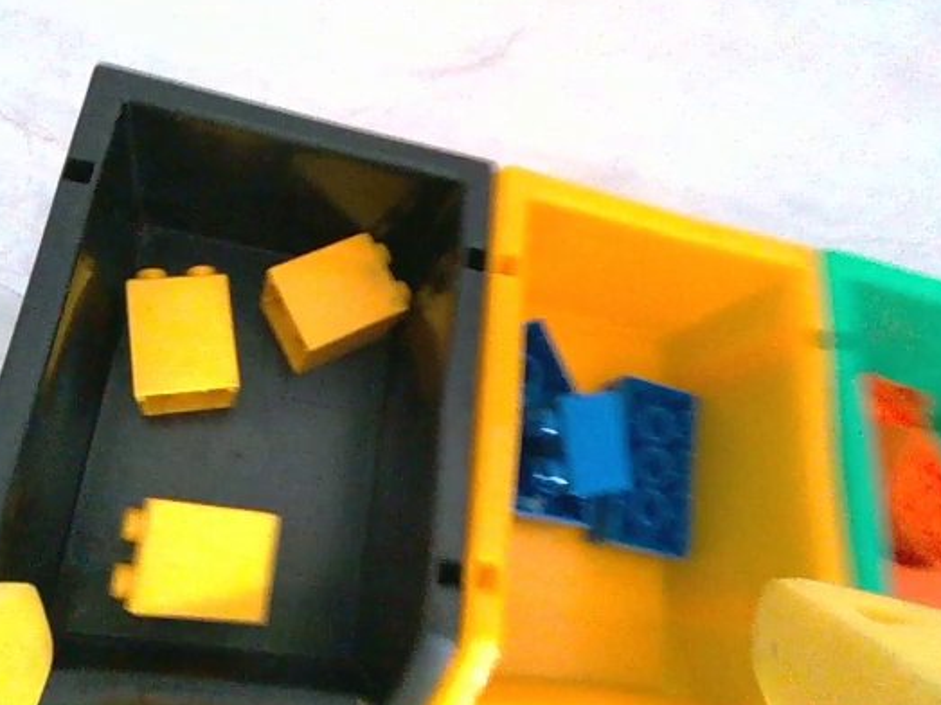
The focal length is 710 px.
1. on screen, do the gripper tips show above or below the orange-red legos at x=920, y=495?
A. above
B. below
B.
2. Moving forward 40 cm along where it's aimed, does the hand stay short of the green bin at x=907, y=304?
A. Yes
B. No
B.
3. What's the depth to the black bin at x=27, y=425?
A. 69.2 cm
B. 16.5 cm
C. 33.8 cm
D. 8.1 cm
B.
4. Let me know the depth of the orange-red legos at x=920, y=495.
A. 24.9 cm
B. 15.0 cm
A.
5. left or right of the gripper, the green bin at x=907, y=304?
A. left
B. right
B.
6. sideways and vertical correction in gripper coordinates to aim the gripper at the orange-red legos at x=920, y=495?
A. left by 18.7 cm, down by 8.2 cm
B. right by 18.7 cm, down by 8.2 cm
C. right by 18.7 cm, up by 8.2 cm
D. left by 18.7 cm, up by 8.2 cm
B.
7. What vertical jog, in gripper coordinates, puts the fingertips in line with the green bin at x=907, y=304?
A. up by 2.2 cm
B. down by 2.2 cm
B.
